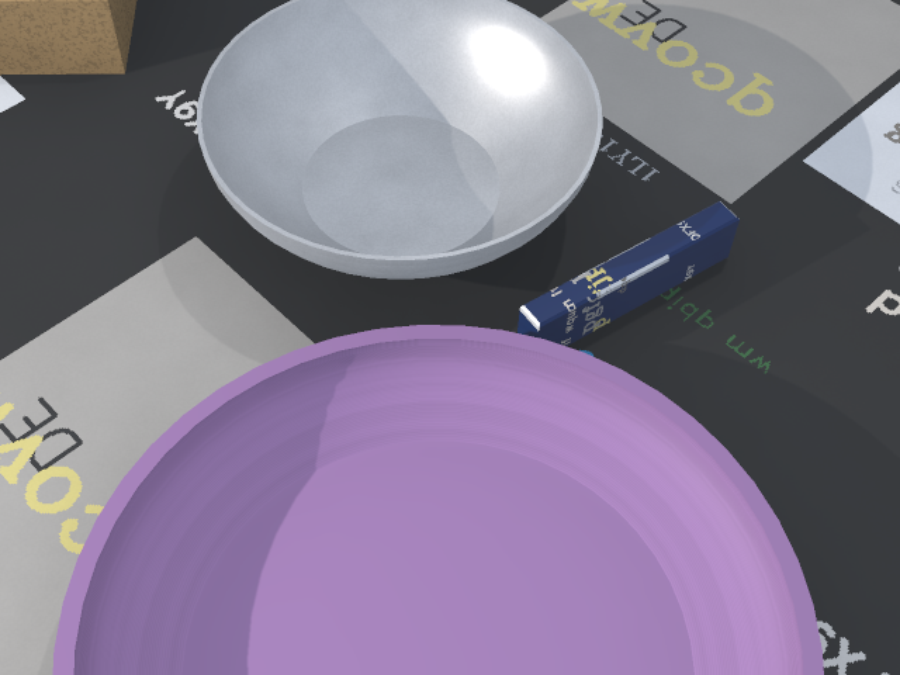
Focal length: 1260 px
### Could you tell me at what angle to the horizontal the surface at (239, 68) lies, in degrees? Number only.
68

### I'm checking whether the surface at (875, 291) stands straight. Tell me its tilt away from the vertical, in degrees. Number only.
90

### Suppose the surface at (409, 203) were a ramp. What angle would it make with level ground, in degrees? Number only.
0

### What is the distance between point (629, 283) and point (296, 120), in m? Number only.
0.12

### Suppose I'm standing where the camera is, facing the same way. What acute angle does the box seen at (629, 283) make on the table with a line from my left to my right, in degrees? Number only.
34

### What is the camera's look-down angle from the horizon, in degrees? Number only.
53

